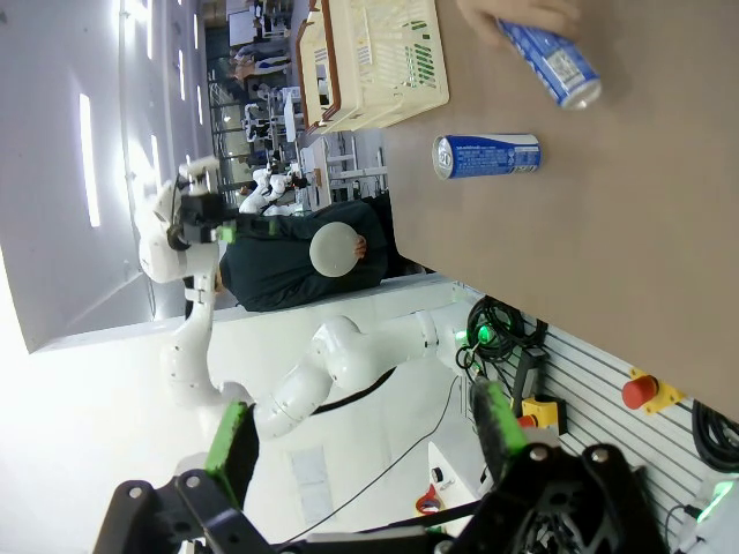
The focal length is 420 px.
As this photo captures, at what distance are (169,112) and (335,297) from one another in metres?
4.350

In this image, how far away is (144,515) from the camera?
81 mm

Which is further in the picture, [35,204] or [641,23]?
[35,204]

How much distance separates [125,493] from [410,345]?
85.7 cm

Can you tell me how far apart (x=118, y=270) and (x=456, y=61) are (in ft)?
11.242

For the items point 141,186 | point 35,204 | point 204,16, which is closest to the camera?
point 35,204

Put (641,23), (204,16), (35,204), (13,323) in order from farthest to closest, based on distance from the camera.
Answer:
(204,16) > (35,204) > (13,323) > (641,23)

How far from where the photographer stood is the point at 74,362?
1679mm

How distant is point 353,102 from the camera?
0.623 meters

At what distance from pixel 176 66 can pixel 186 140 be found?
1119mm

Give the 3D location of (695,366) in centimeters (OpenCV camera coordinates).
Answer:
(30.9, 7.7, 30.5)

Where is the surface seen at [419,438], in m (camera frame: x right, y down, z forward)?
(0.250, 0.757, 1.973)

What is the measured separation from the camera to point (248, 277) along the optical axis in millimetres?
1802

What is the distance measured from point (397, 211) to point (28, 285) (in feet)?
7.158

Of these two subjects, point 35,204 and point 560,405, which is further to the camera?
point 35,204

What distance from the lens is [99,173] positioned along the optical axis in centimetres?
291.2

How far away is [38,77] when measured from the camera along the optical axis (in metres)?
1.908

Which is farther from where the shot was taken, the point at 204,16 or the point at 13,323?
the point at 204,16

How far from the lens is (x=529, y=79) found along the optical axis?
1.528 ft

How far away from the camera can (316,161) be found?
2.813 metres

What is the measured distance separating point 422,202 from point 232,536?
0.864m

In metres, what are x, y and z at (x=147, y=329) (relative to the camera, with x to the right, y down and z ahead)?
(-1.063, 0.211, 1.803)

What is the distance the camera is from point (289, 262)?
5.924 ft
